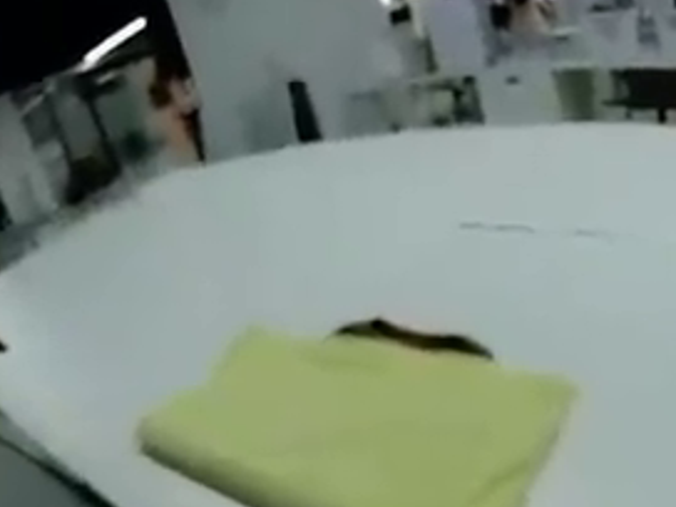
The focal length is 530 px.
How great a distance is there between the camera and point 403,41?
2.809 meters

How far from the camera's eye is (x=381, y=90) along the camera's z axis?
299.6 centimetres

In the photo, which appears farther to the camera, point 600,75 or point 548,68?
point 600,75

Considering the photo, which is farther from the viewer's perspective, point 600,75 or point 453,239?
point 600,75

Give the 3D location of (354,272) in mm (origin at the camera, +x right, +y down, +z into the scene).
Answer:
(22, 25, 714)

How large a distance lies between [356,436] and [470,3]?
101.71 inches

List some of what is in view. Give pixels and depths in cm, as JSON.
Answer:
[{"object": "garment", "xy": [366, 448], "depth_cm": 39.2}]

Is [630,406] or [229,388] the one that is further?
[229,388]

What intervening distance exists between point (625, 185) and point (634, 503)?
0.611 metres

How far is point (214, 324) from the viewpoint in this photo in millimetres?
696

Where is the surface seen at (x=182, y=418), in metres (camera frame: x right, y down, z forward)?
(-0.153, 0.156, 0.480)

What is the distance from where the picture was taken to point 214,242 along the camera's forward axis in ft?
3.403

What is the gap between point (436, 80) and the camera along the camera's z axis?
271.4 cm

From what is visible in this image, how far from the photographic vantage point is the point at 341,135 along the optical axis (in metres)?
3.231

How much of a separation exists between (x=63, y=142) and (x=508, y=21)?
4.315 meters

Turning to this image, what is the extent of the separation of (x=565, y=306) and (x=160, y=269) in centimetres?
76.0

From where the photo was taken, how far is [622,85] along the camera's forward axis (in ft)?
9.920

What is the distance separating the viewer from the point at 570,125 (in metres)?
1.159
